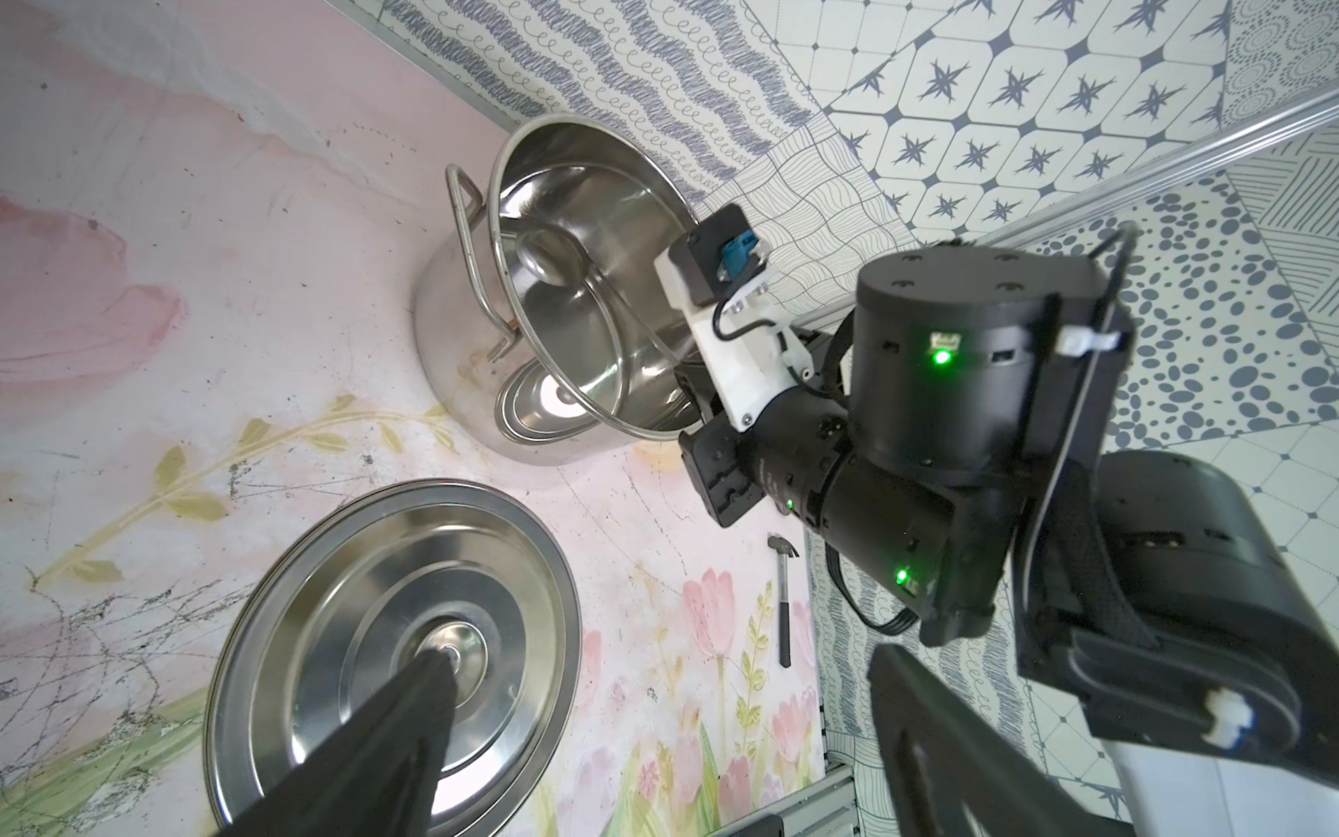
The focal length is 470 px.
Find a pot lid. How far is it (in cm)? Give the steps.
Pixel: (429, 565)
Opposite edges: (226, 645), (578, 665)
Apparent span = sqrt((578 - 226)^2 + (665 - 645)^2) = 353 px
Actual span: about 26.1 cm
Distance from the camera = focal length * actual span / apparent span = 470 * 26.1 / 353 = 34.8 cm
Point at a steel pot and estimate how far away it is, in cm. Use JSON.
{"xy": [504, 294], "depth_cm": 29.3}
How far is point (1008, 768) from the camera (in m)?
0.063
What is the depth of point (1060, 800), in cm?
5.9
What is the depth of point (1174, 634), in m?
0.131
